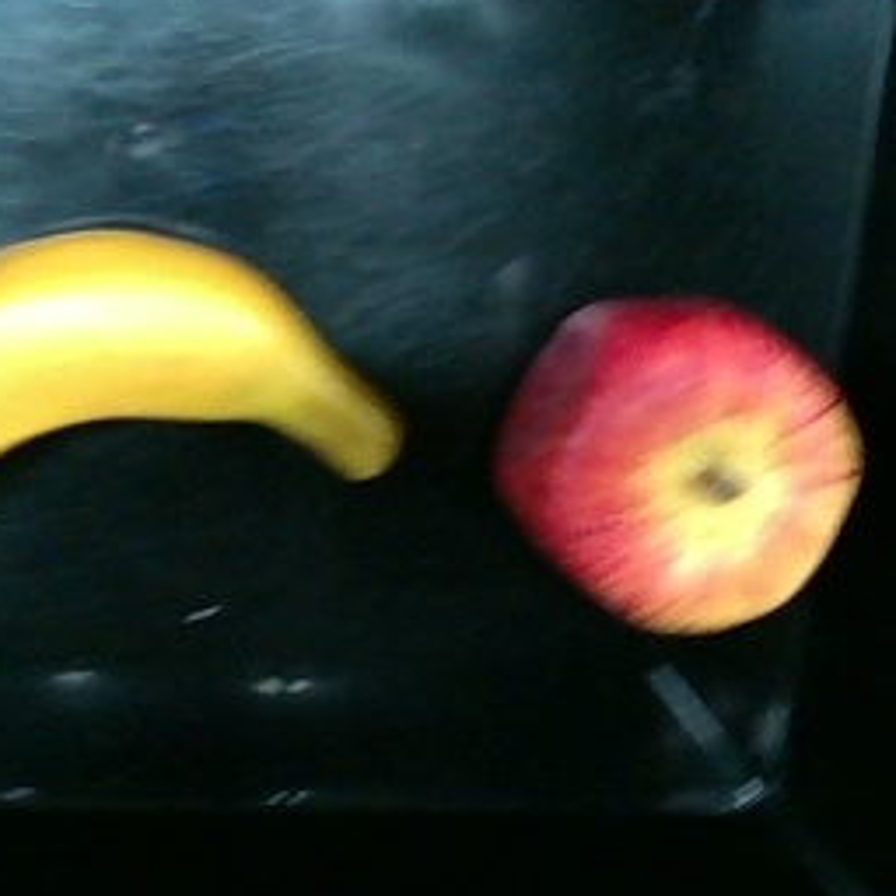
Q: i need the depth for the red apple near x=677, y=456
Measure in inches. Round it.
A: 10
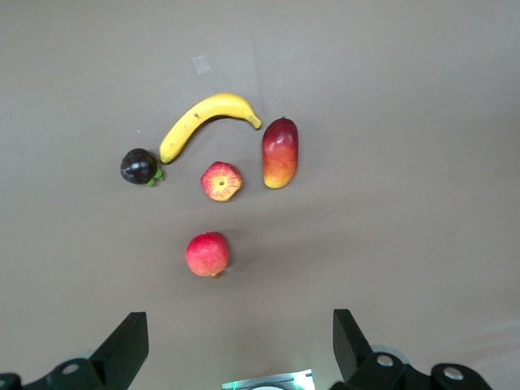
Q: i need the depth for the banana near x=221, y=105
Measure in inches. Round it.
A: 21
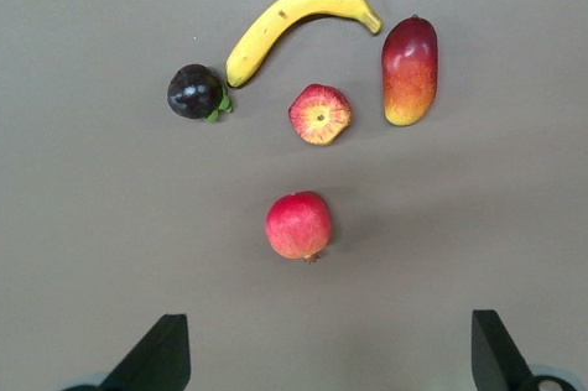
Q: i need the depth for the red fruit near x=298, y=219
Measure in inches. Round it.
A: 22
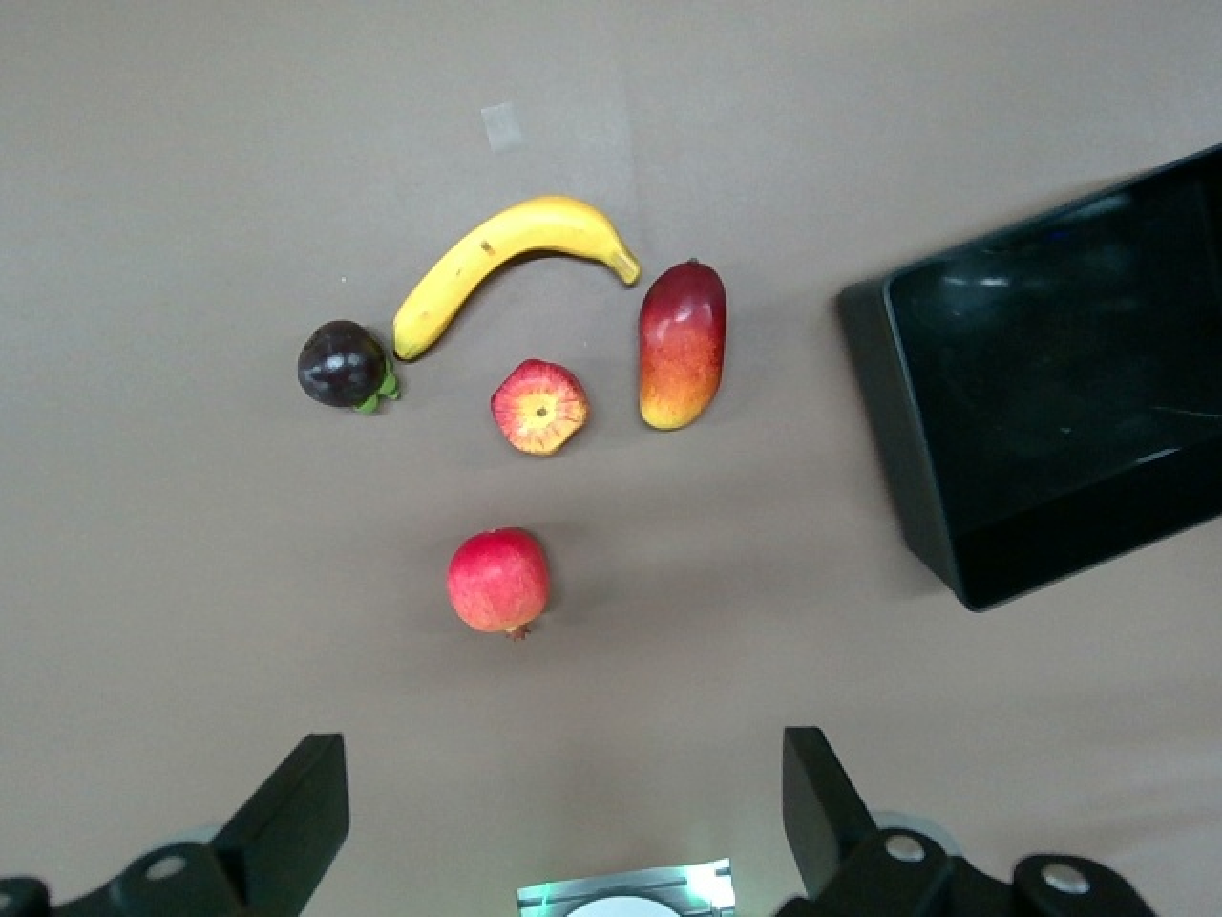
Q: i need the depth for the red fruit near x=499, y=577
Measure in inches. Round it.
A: 21
